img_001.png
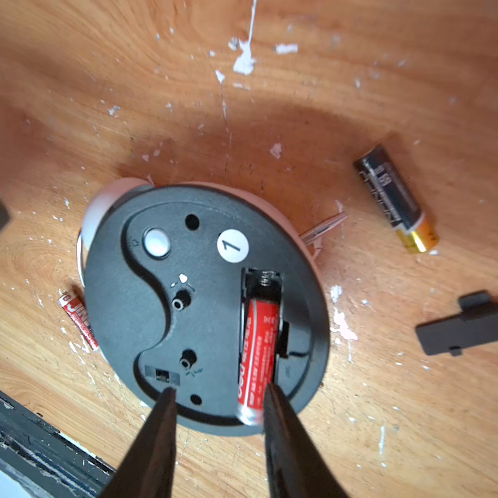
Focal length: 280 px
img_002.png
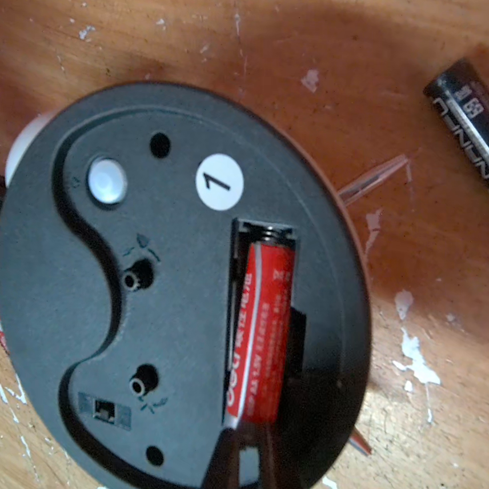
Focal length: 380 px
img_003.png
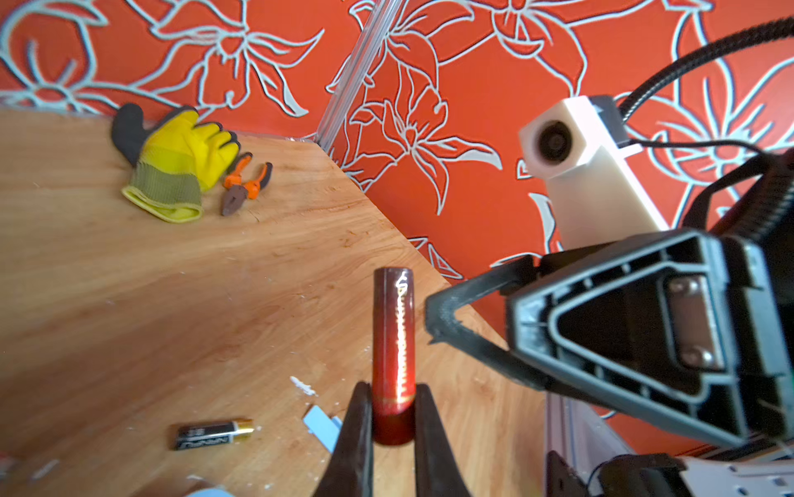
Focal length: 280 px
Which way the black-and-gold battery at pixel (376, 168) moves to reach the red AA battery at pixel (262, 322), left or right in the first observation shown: left.
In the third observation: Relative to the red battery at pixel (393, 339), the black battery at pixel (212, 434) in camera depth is farther.
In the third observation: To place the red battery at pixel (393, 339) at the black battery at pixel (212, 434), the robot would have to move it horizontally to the left in the image.
